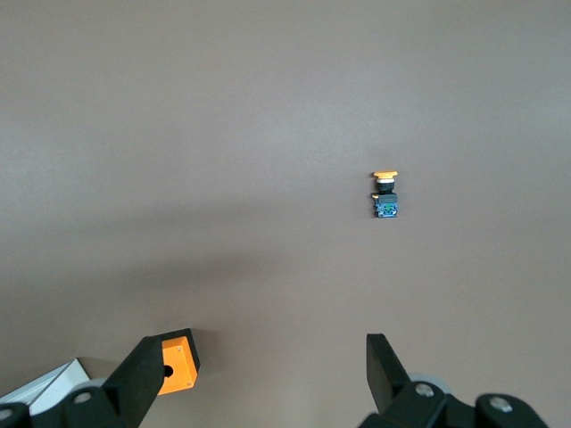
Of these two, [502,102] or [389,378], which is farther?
[502,102]

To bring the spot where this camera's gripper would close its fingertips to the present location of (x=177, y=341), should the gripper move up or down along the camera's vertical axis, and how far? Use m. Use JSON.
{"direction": "down", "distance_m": 0.154}

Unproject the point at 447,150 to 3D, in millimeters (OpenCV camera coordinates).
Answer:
(276, -113, 594)

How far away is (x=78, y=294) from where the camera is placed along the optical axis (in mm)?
602

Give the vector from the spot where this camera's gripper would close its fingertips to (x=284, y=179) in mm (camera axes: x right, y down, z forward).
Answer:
(5, -121, 426)

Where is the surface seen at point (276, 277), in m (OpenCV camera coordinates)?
(-0.020, 0.111, 0.614)

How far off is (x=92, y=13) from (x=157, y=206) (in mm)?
318

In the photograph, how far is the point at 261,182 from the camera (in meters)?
0.589

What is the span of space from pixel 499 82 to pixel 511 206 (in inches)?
8.52

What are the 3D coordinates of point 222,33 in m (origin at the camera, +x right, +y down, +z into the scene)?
(-0.104, -0.292, 0.550)

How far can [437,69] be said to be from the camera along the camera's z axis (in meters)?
0.573

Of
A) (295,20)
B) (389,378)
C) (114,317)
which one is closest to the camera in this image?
(389,378)

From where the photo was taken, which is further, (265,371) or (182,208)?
(265,371)

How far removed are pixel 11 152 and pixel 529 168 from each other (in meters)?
0.884

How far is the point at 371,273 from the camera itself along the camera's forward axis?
0.620 m

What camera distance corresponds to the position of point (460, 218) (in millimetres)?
613

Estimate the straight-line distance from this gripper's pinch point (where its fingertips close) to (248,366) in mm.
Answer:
524

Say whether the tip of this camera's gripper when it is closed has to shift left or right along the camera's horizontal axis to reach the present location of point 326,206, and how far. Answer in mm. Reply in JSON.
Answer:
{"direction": "right", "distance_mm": 78}

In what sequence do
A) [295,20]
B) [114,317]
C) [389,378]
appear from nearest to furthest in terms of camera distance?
[389,378] → [295,20] → [114,317]

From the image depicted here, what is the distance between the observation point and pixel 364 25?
1.828 feet

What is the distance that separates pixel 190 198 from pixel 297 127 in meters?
0.216

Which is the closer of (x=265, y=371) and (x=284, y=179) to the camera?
(x=284, y=179)

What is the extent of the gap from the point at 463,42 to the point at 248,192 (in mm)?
437

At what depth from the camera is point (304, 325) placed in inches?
24.78

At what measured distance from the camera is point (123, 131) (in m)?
0.566

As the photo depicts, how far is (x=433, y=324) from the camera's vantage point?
64.1 cm

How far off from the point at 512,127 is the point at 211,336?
647 mm
